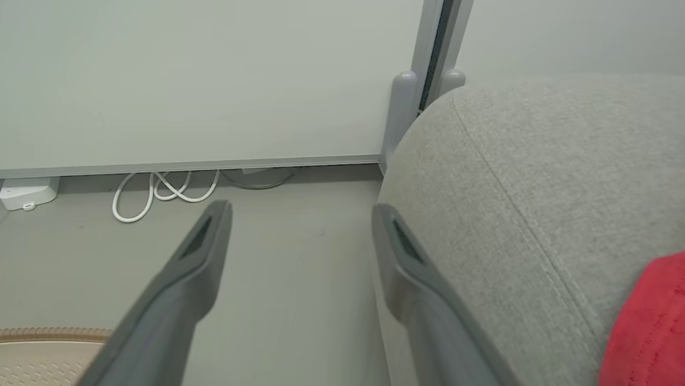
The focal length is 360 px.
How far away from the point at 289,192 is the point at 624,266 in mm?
586

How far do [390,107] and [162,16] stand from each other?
37.7 centimetres

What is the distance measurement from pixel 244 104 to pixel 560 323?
0.52 m

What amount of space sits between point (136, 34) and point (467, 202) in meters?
0.49

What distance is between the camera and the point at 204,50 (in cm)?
49.8

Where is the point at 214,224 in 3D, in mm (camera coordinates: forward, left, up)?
(90, 34, -8)

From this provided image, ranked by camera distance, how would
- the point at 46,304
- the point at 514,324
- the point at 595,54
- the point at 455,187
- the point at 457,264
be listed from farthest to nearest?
the point at 595,54
the point at 46,304
the point at 455,187
the point at 457,264
the point at 514,324

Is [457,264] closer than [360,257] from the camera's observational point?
Yes

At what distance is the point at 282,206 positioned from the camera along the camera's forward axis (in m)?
0.67

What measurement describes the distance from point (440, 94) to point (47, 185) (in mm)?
747

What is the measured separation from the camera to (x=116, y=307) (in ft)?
1.58

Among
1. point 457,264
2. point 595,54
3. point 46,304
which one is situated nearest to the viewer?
point 457,264

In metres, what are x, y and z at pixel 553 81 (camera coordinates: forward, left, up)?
(0.310, -0.176, 0.094)

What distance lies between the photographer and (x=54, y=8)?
1.391 ft

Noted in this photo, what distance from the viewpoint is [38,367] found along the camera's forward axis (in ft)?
1.02

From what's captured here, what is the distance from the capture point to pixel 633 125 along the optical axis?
0.778 feet

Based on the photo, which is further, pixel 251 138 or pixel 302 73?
pixel 251 138

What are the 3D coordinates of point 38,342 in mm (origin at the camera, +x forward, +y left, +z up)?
(295, 286, -142)

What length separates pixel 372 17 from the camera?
0.51 m

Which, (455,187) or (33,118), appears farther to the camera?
(33,118)

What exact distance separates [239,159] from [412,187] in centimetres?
41.9

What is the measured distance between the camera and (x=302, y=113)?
59.6 cm

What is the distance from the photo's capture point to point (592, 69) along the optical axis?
61.8 centimetres
